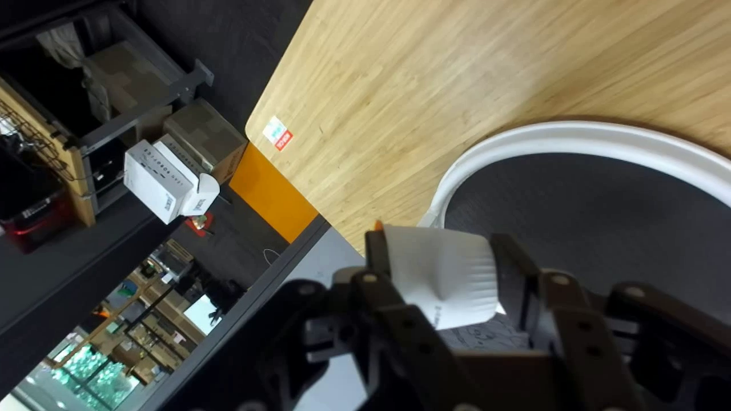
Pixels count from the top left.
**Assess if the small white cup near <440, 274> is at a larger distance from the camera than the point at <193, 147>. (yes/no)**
No

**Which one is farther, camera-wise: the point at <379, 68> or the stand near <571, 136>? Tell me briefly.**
The point at <379, 68> is the farther one.

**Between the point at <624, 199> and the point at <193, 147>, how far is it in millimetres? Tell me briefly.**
Somewhere around 2014 mm.

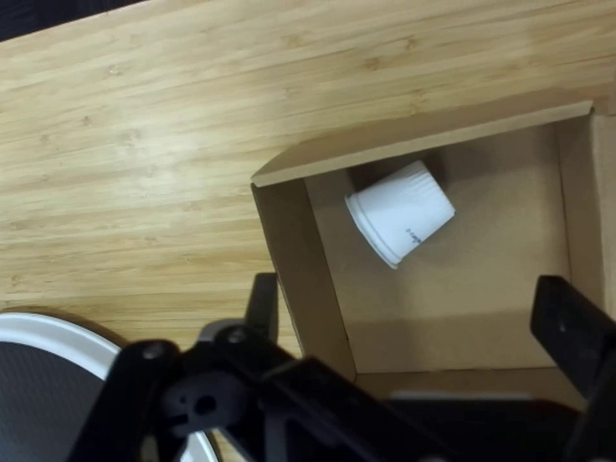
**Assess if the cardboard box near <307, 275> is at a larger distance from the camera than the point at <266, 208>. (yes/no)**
Yes

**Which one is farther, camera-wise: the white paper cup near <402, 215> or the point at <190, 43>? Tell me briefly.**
The point at <190, 43> is the farther one.

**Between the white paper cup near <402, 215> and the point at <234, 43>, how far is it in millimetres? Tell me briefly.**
Somewhere around 142 mm.

